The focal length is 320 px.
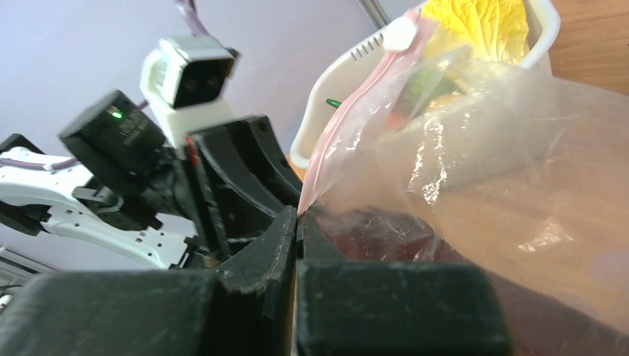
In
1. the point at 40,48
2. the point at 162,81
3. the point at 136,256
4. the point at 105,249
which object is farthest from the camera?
the point at 105,249

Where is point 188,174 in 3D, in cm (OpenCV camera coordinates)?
(-8.3, -0.1, 21.4)

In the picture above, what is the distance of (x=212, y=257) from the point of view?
0.226 meters

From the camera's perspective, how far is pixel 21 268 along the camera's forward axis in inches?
24.95

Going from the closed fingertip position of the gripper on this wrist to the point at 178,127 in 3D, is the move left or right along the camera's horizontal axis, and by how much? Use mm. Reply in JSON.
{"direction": "left", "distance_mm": 82}

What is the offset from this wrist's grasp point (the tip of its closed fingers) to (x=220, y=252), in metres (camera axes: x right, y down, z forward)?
(-0.059, 0.037, 0.078)

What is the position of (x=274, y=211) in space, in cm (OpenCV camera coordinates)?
(-2.3, 2.2, 20.1)

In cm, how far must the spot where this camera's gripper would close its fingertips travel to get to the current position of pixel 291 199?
7.4

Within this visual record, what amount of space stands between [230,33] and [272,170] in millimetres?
639

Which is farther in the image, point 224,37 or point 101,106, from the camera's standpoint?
point 224,37

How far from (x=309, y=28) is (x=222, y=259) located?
76.3 centimetres

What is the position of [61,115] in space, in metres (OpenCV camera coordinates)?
(-0.497, -0.121, 0.626)

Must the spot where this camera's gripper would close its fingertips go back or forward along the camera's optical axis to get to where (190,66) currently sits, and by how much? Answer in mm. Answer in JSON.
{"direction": "forward", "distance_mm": 42}

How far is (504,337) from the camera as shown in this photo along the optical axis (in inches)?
1.18

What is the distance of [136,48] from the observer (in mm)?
666

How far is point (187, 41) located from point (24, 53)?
2.001 ft

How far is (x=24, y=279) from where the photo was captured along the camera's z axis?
0.637 meters

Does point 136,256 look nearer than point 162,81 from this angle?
No

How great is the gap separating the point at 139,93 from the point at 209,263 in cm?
59.8

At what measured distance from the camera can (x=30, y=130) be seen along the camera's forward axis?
608 millimetres

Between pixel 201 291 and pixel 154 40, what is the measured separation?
783 mm

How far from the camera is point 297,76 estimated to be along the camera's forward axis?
2.798 feet

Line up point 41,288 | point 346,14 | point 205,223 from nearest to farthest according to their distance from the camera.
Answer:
1. point 41,288
2. point 205,223
3. point 346,14

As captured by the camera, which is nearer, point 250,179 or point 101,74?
point 250,179

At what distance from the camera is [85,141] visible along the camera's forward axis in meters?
0.235

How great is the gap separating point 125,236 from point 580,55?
2.247ft

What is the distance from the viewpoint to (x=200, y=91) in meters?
0.211
